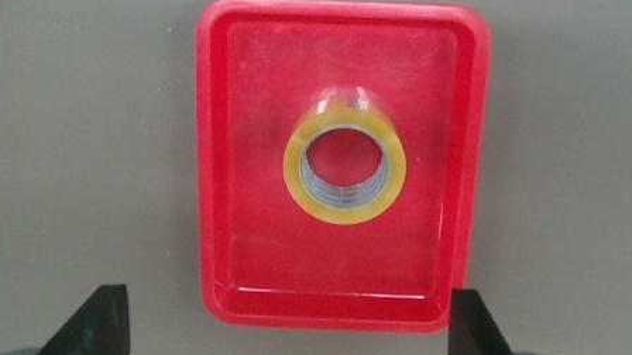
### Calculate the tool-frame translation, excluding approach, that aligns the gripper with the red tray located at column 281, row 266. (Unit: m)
left 0.038; down 0.159

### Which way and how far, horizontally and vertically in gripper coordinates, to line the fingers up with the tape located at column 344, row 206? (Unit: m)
right 0.027; down 0.076

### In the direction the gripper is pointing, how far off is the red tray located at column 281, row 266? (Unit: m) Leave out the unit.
0.395

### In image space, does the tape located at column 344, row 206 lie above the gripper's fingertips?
yes

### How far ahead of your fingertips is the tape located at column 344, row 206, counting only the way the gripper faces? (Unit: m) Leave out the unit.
0.338

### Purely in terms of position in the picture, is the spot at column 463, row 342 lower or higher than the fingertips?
lower

